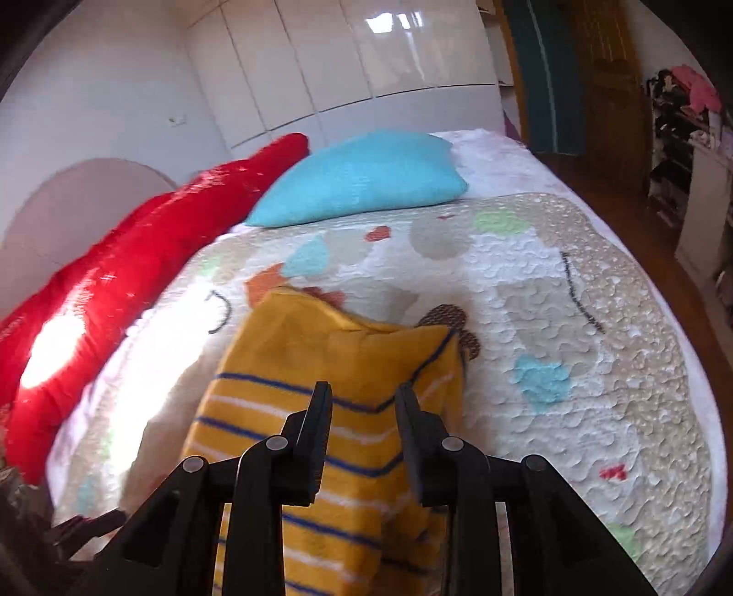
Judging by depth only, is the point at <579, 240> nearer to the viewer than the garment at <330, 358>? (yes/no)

No

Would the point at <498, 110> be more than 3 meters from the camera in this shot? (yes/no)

No

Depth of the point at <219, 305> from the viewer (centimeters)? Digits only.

44.3

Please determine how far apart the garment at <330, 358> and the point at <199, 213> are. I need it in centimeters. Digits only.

66.2

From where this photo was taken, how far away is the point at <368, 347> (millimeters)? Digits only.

212

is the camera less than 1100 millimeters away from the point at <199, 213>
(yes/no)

Yes

